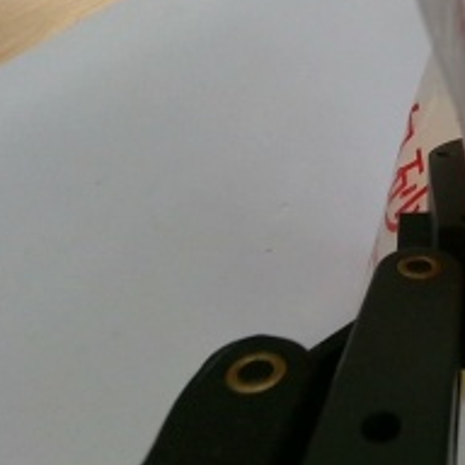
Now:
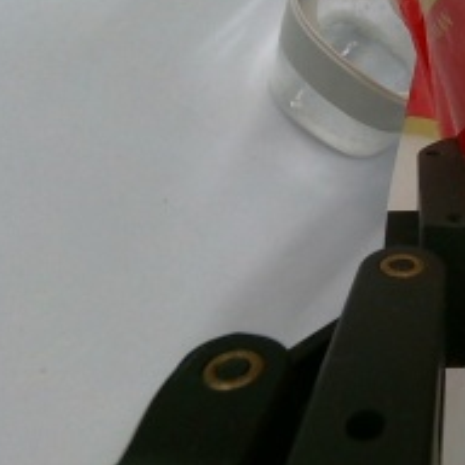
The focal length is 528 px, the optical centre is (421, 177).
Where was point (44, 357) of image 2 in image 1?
hidden
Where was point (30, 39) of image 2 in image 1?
[372, 101]
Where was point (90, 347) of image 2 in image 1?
hidden
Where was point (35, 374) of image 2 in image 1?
hidden
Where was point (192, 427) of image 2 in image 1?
on the gripper
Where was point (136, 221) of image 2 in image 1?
hidden
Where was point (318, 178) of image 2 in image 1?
out of view
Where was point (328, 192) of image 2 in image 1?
out of view
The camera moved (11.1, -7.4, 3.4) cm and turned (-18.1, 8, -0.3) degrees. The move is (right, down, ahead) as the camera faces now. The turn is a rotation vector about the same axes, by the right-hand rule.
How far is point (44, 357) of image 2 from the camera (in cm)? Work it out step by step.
In image 1: hidden, so can't triangulate
Depth by eye ≈ 22.4 cm
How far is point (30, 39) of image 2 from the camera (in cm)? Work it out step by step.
In image 1: (372, 101)
Lens distortion: too large to triangulate
Depth by eye ≈ 24.0 cm
